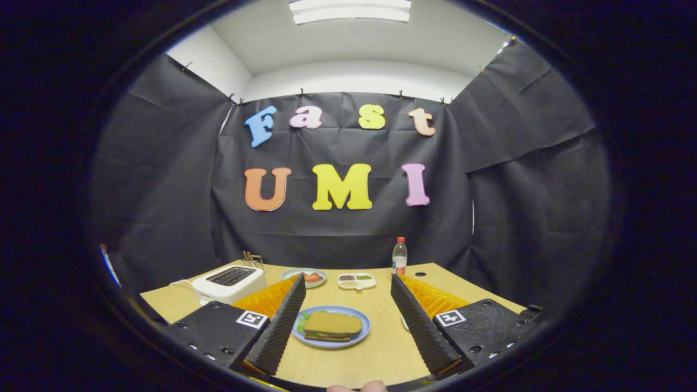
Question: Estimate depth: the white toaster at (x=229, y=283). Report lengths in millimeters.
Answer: 266 millimeters.

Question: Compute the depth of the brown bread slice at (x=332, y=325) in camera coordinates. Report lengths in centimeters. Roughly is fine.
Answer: 32 centimeters.

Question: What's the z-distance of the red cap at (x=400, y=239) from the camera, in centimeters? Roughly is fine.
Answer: 66 centimeters.

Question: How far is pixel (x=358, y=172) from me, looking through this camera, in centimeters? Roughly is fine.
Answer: 103 centimeters.

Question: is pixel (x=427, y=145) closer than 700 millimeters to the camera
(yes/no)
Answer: No.

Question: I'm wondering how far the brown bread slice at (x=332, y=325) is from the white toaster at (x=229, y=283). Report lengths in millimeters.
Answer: 265 millimeters.

